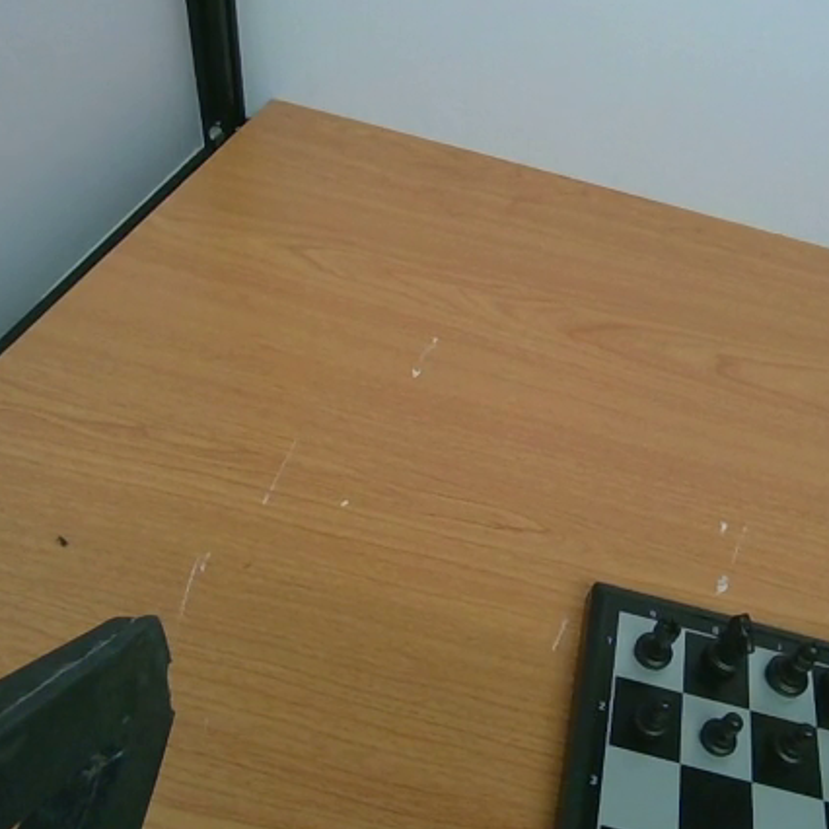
I need the approach-axis distance from the fingertips to the glossy checked board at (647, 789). Roughly is fine. Reply in plain English. Along where the gripper points, the separation between its tips and the glossy checked board is 142 mm.
Looking down from my wrist, is the glossy checked board off to my left? Reply YES or NO. NO
I want to point straight at the glossy checked board. In my camera view, up or down? Reply in plain English. Aiming the end effector at the glossy checked board requires, in the camera image, a move down.
